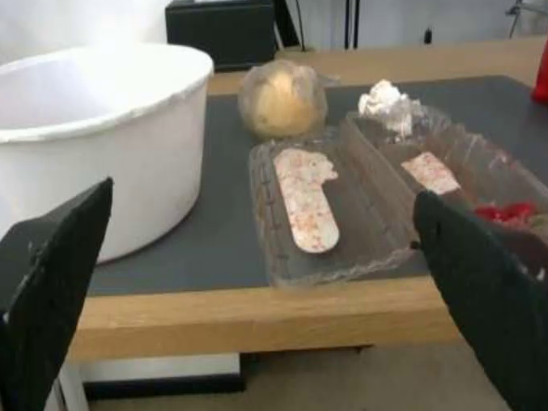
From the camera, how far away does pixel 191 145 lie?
1.056ft

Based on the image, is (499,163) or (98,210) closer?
(98,210)

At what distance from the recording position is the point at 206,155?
45.1 cm

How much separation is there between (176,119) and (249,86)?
7.70 inches

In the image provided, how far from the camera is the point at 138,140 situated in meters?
0.268

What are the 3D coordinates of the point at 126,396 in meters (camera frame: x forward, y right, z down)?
(1.209, -0.472, 0.460)

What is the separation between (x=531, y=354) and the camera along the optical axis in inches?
3.50

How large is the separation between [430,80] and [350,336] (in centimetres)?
51.2

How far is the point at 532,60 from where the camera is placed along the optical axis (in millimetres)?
770

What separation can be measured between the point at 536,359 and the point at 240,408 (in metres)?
1.214

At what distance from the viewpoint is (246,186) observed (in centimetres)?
39.4

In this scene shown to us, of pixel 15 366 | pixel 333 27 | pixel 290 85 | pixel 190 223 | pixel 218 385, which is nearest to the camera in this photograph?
pixel 15 366

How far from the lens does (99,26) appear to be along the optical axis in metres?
0.812

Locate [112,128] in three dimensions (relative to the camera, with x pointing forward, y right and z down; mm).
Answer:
(252, -108, -39)

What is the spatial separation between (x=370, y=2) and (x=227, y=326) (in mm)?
3072

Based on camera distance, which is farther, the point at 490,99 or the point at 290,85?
the point at 490,99

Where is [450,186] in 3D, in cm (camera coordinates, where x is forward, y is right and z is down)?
(35.9, 15.2, -1.3)

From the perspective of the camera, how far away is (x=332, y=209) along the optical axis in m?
0.351

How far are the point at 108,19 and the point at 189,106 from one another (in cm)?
63.2

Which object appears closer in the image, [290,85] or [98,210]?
[98,210]

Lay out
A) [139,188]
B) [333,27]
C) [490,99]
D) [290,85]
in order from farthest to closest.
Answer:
[333,27] > [490,99] > [290,85] > [139,188]

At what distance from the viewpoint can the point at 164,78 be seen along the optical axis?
0.403 meters

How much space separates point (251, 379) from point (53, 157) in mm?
1142
